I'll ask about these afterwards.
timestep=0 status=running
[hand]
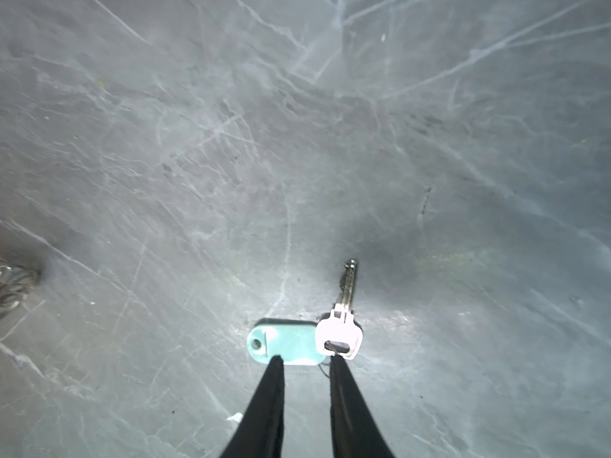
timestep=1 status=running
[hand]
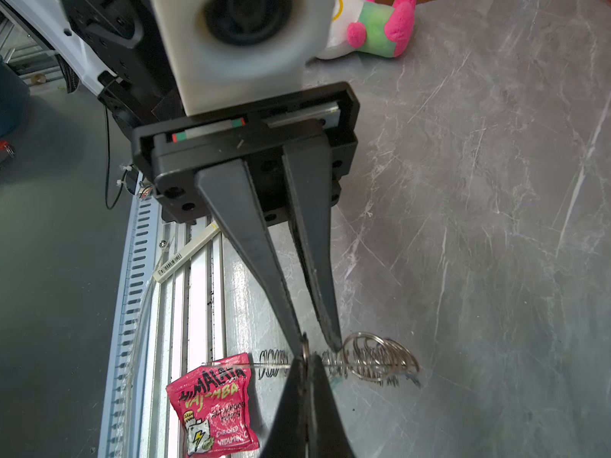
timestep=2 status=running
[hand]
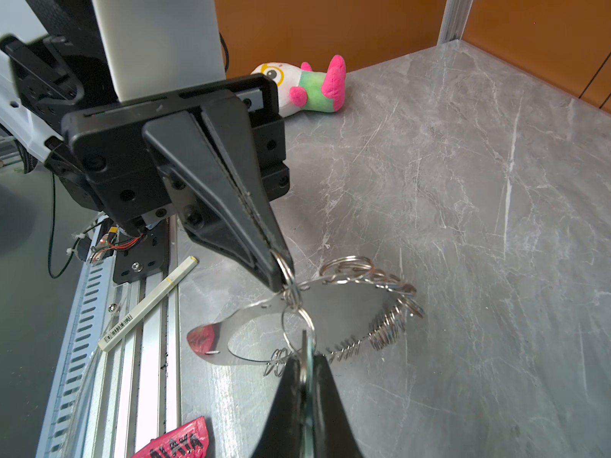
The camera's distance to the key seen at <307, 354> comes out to 3.2 in.
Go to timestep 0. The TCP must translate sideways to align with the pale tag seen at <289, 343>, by 0.4 in to the left.
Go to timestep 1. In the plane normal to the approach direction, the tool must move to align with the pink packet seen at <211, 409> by 3.7 in to the left and 6.8 in down.
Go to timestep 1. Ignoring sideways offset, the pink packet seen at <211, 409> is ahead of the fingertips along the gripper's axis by 3.3 in.
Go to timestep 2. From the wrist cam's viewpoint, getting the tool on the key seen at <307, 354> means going up.
